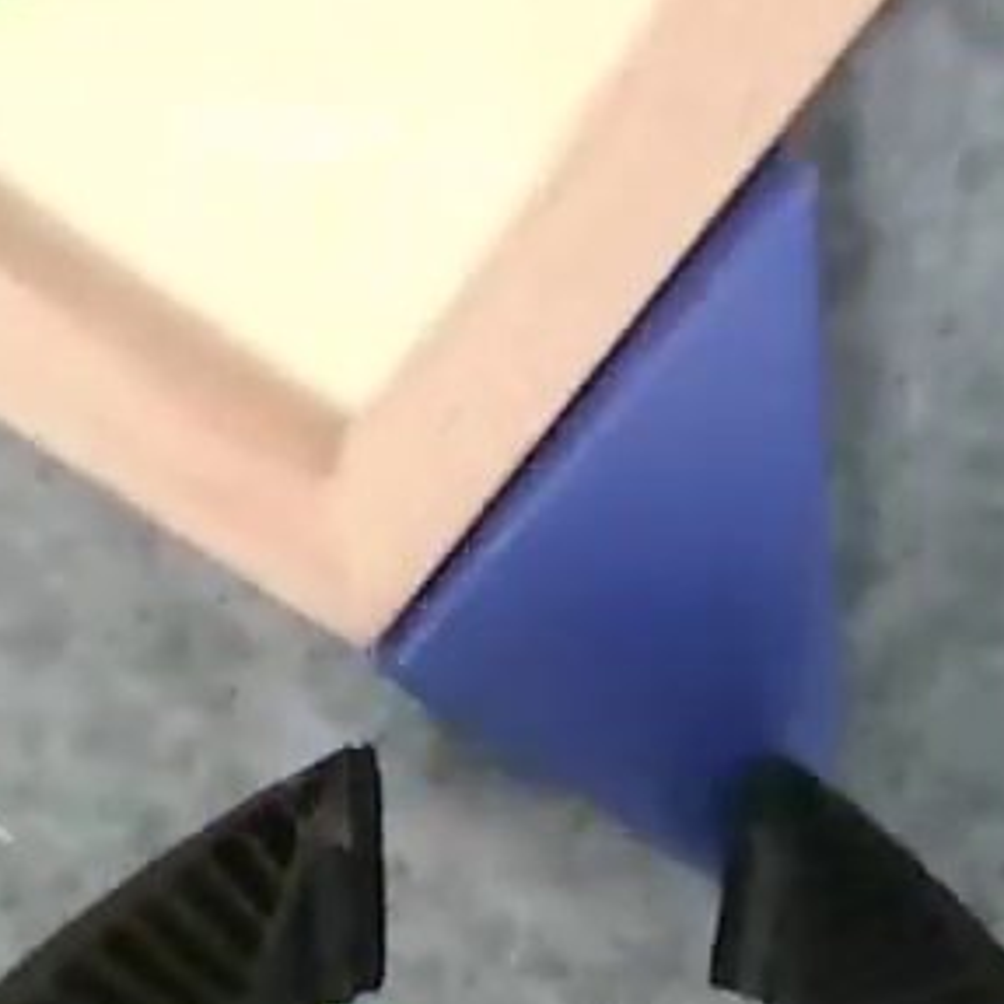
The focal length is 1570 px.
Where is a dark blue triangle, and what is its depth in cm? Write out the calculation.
Pixel: (659, 585)
Edges: (575, 402), (837, 612)
Size in pixels = √((837 - 575)² + (612 - 402)²) = 336 px
Actual size ≈ 2.4 cm
Distance = focal length · actual size / size in pixels = 1570 · 2.4 / 336 = 11.2 cm
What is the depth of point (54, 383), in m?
0.107
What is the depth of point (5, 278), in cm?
10.4
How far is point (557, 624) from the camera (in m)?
0.114
